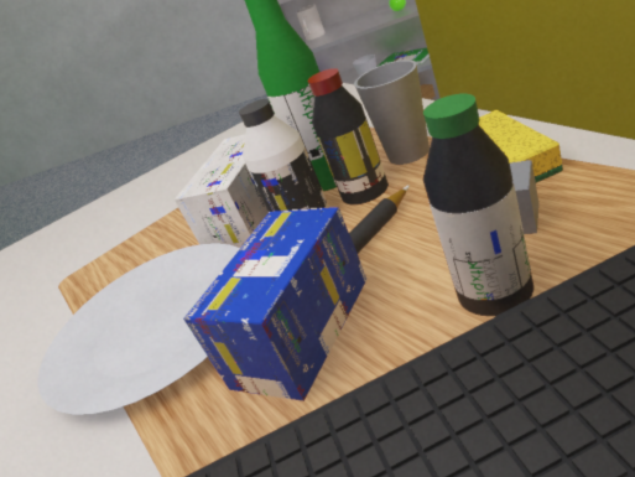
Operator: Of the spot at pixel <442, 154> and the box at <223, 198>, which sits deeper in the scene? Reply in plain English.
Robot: It would be the box at <223, 198>.
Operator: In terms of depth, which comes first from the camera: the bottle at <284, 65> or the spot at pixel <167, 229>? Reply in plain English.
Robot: The nearer one is the bottle at <284, 65>.
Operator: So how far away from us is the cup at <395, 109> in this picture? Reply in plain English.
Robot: Approximately 54.2 centimetres.
